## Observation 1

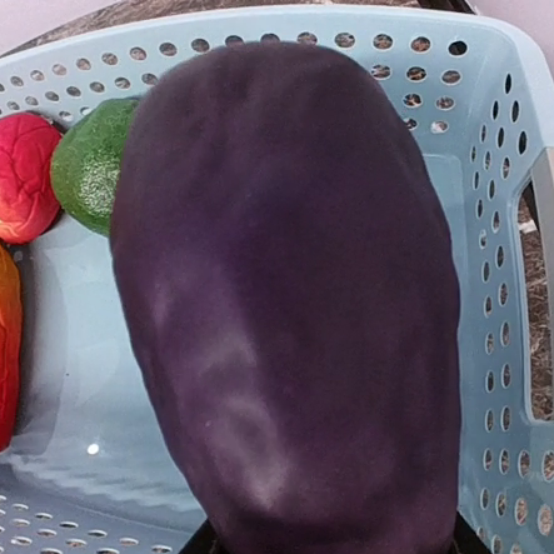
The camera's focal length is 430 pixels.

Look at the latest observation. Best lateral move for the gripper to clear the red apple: right.
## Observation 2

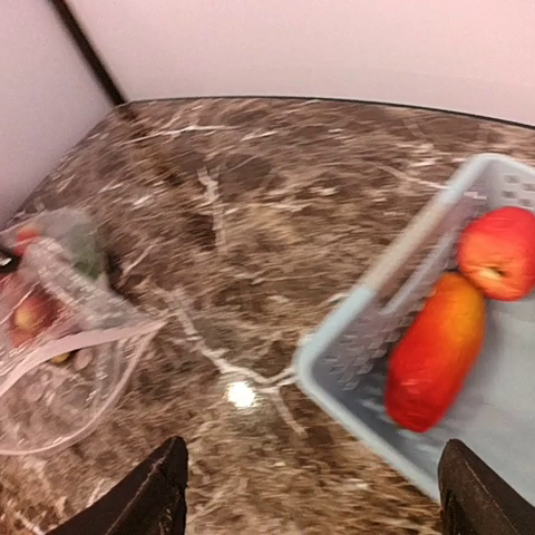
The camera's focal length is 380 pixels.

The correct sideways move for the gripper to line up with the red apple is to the right.
